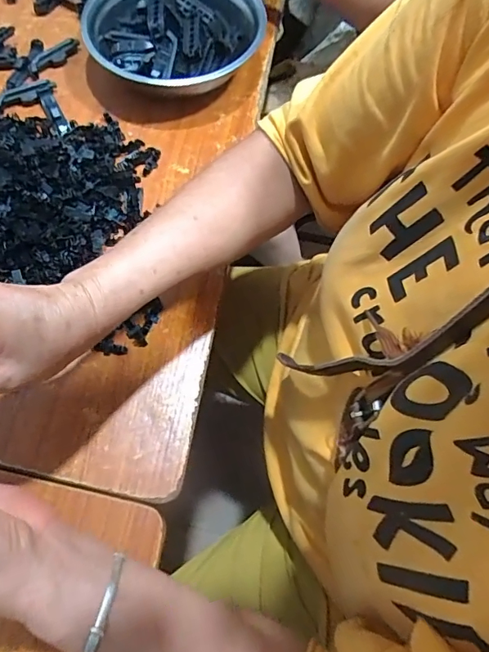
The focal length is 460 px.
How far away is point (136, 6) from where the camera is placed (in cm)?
53.0

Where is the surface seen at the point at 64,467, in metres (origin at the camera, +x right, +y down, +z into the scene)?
(-0.150, 0.116, 0.367)

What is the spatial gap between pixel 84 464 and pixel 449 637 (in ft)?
0.87

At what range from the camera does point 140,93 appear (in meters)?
0.53

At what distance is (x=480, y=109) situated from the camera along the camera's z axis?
8.98 inches

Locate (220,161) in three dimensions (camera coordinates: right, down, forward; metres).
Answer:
(-0.021, -0.127, 0.351)

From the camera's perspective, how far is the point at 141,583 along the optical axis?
28.0 centimetres

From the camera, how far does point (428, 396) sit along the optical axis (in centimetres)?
24.6

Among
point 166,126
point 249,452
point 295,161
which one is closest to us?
point 295,161

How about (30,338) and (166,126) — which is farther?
(166,126)

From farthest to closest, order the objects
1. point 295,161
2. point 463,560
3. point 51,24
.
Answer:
point 51,24, point 295,161, point 463,560

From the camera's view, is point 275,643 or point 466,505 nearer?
point 466,505

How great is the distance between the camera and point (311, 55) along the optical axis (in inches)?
27.64

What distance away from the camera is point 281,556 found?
46.1 centimetres

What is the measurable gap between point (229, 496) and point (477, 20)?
2.827 ft

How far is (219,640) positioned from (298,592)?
0.18 metres

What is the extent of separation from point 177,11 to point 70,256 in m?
0.36

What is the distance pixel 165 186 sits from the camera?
19.07 inches

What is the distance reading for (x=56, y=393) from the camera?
0.39m

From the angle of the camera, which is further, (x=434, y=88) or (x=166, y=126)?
(x=166, y=126)

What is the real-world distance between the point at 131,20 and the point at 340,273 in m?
0.45

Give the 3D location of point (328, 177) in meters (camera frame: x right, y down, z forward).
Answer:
(0.058, -0.109, 0.342)

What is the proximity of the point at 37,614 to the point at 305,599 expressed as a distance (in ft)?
0.86
